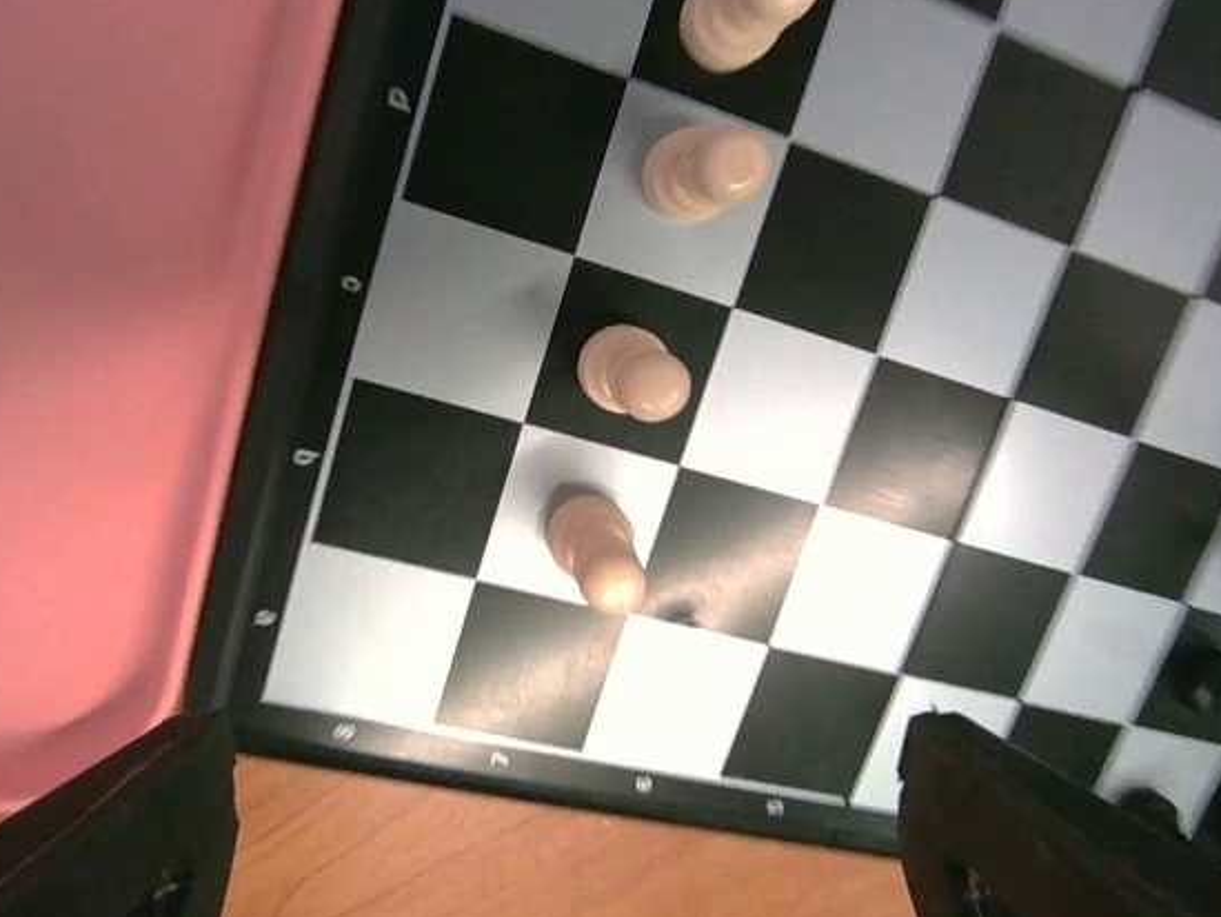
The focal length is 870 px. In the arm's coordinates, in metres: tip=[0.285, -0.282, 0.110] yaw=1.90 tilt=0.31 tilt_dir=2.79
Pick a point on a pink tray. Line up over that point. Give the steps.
Pink tray: at (89, 94)
Going straight down, the gripper lands at: (492, 564)
Error right in the image ≈ -0.066 m
Error up in the image ≈ 0.085 m
Image right, in the arm's axes = (cos(yaw), sin(yaw)) = (cos(1.90), sin(1.90)) = (-0.323, 0.946)
Image up, in the arm's axes = (-sin(yaw), cos(yaw)) = (-0.946, -0.323)
Move = error right × image right + error up × image up = -0.066 × (-0.323, 0.946) + 0.085 × (-0.946, -0.323) = (-0.059, -0.090) m
Target = tip + move = (0.285, -0.282) + (-0.059, -0.090) = (0.226, -0.372) m
Distance to move = √((-0.059)² + (-0.090)²) = 0.108 m
Lined up before the move (within 0.02 m)? 0.108 ≥ 0.02, so no
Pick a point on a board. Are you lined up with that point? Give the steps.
Board: at (962, 478)
Going straight down, the gripper lands at: (492, 564)
Error right in the image ≈ 0.097 m
Error up in the image ≈ 0.013 m
Image right, in the arm's axes = (cos(yaw), sin(yaw)) = (cos(1.90), sin(1.90)) = (-0.323, 0.946)
Image up, in the arm's axes = (-sin(yaw), cos(yaw)) = (-0.946, -0.323)
Move = error right × image right + error up × image up = 0.097 × (-0.323, 0.946) + 0.013 × (-0.946, -0.323) = (-0.044, 0.088) m
Target = tip + move = (0.285, -0.282) + (-0.044, 0.088) = (0.241, -0.194) m
Distance to move = √((-0.044)² + 0.088²) = 0.098 m
Lined up (within 0.02 m)? 0.098 ≥ 0.02, so no
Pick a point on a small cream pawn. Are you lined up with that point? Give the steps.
Small cream pawn: at (744, 1)
Going straight down, the gripper lands at: (492, 564)
Error right in the image ≈ 0.037 m
Error up in the image ≈ 0.094 m
Image right, in the arm's axes = (cos(yaw), sin(yaw)) = (cos(1.90), sin(1.90)) = (-0.323, 0.946)
Image up, in the arm's axes = (-sin(yaw), cos(yaw)) = (-0.946, -0.323)
Move = error right × image right + error up × image up = 0.037 × (-0.323, 0.946) + 0.094 × (-0.946, -0.323) = (-0.101, 0.005) m
Target = tip + move = (0.285, -0.282) + (-0.101, 0.005) = (0.184, -0.277) m
Distance to move = √((-0.101)² + 0.005²) = 0.101 m
Lined up (within 0.02 m)? 0.101 ≥ 0.02, so no
